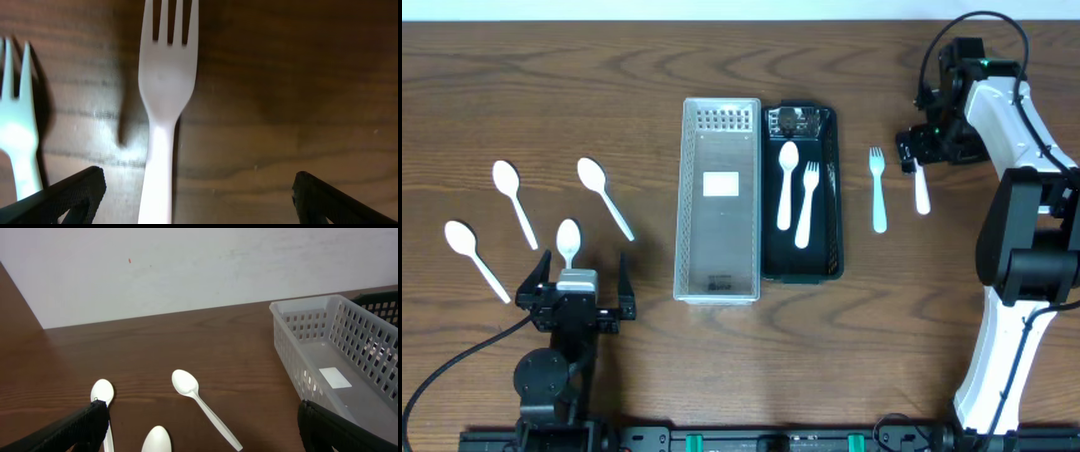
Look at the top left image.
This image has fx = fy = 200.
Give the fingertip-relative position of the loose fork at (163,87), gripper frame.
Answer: 1.6 cm to the left, 4.2 cm up and 1.9 cm forward.
